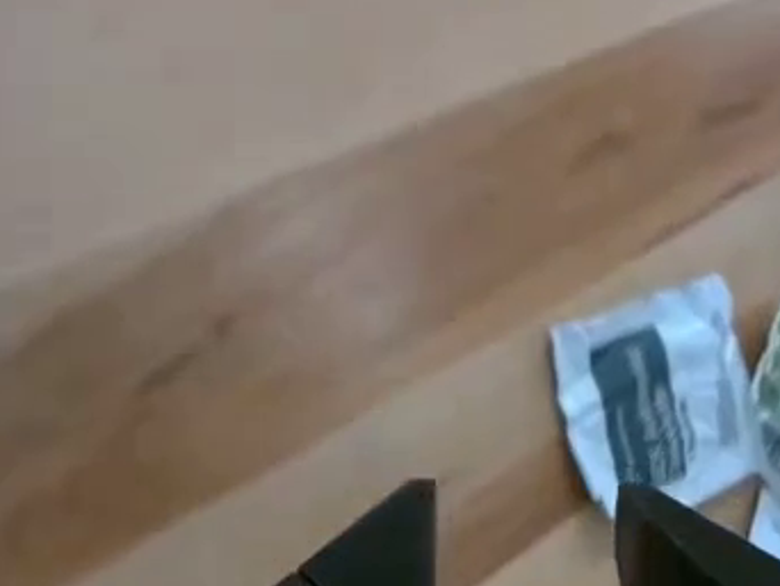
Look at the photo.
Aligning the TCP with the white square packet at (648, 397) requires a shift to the right.
